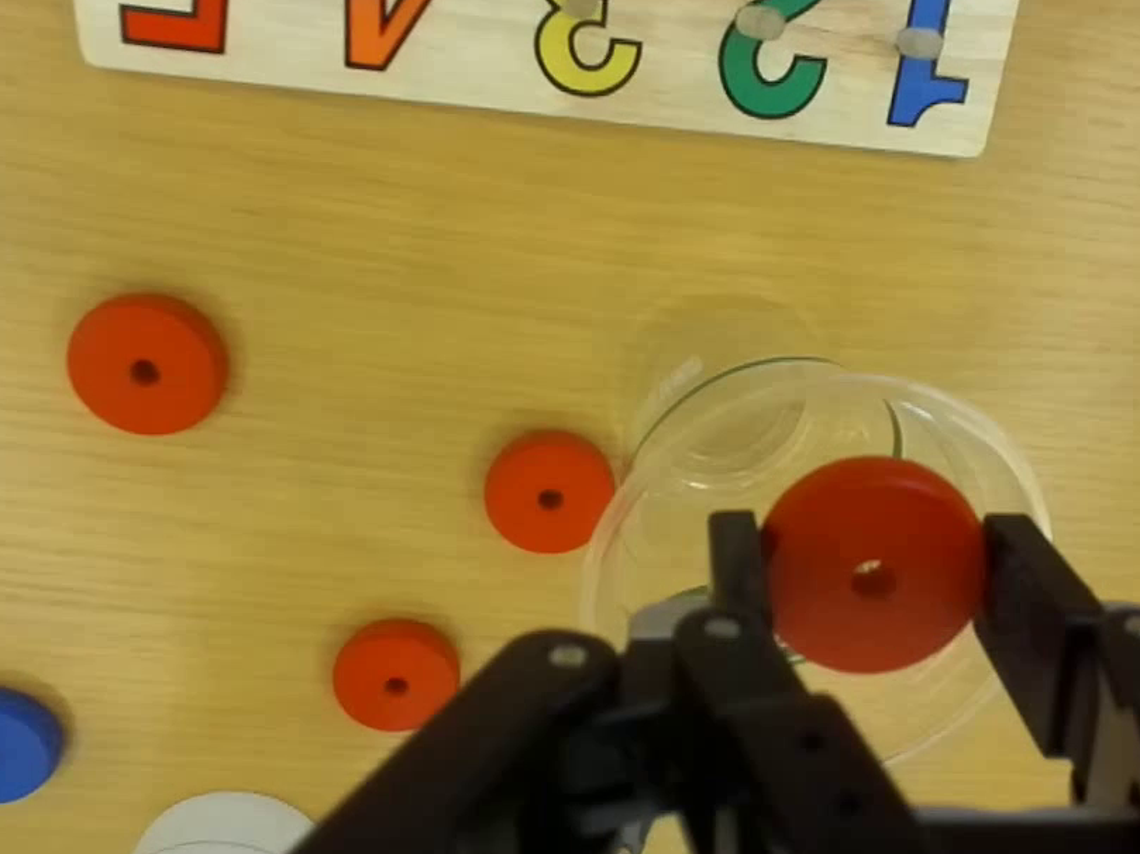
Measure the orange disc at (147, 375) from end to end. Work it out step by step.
Physical size ≈ 3.6 cm
Edges: (147, 295), (147, 434)
Size in pixels = 434 − 295 = 139 px
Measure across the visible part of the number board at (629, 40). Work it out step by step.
Physical size ≈ 21.7 cm
Edges: (81, 40), (1008, 40)
Size in pixels = 1008 − 81 = 927 px
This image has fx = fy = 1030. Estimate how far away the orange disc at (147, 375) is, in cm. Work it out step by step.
Depth = focal length × physical size ÷ size in pixels = 1030 × 3.6 ÷ 139 = 26.7 cm
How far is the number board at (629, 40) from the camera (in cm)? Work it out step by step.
Depth = focal length × physical size ÷ size in pixels = 1030 × 21.7 ÷ 927 = 24.1 cm
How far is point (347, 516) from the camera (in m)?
0.298
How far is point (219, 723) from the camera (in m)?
0.320
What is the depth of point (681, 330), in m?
0.289
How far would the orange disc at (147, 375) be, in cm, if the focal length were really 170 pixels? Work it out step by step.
Depth = focal length × physical size ÷ size in pixels = 170 × 3.6 ÷ 139 = 4.4 cm
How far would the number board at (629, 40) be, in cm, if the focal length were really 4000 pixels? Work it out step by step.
Depth = focal length × physical size ÷ size in pixels = 4000 × 21.7 ÷ 927 = 93.6 cm
